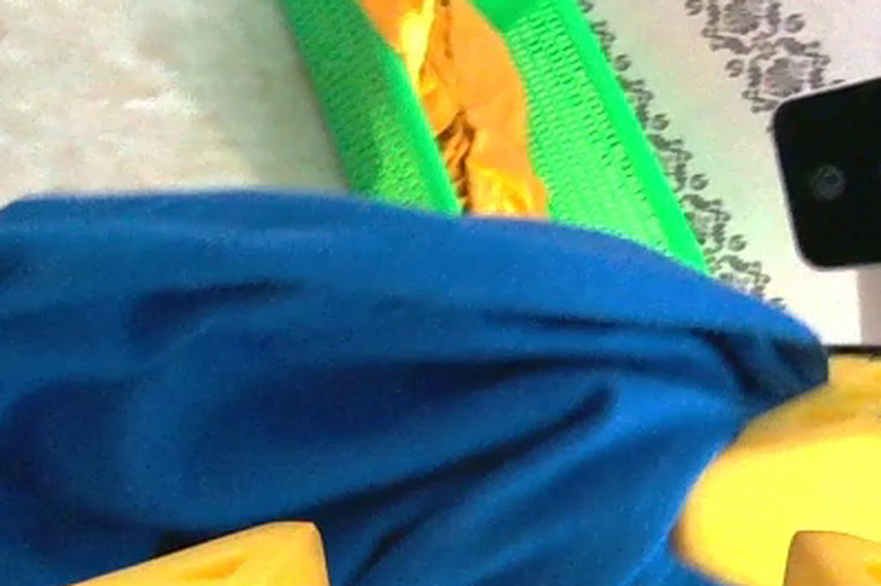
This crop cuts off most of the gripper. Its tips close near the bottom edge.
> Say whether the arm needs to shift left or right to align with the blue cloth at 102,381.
Left, judging by the image.
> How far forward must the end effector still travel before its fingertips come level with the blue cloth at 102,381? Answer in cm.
I'd say 2.8cm.
